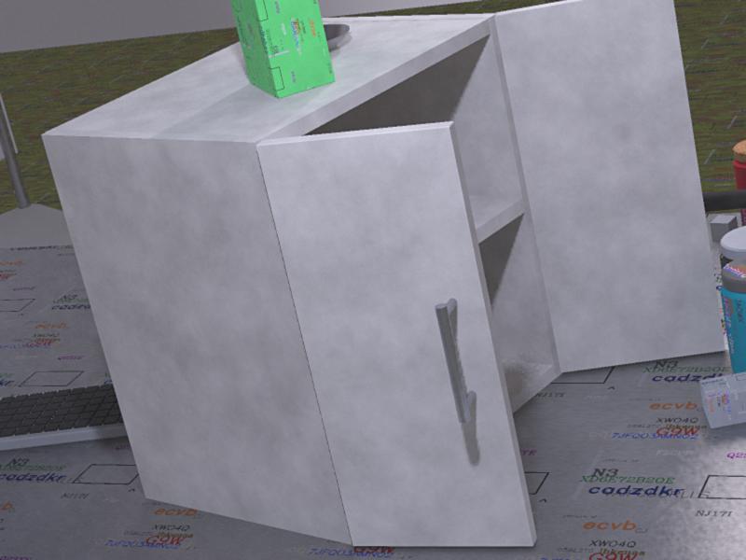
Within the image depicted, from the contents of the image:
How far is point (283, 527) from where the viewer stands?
1769 mm

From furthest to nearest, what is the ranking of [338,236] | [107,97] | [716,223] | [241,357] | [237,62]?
1. [107,97]
2. [716,223]
3. [237,62]
4. [241,357]
5. [338,236]

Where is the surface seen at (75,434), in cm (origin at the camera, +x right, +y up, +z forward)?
(-35.1, -18.2, 207.0)

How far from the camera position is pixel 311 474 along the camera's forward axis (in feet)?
5.60

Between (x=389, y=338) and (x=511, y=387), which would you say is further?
(x=511, y=387)

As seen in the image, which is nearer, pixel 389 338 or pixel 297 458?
pixel 389 338

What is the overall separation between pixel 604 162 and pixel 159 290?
0.49 meters

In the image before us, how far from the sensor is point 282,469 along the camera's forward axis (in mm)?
1733

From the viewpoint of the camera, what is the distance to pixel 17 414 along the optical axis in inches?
84.46

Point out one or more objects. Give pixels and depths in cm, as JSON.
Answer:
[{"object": "block", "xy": [723, 226], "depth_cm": 222.5}]

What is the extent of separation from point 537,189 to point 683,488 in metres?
0.38

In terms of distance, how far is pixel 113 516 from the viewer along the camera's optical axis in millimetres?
1876

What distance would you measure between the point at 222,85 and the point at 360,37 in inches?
6.54

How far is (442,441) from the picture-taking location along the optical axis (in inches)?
63.79

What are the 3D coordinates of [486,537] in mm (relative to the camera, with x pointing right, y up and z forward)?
(106, -241, 1648)

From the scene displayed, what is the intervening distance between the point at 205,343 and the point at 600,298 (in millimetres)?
464

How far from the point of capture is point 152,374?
180.2cm

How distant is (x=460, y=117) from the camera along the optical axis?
6.221 feet
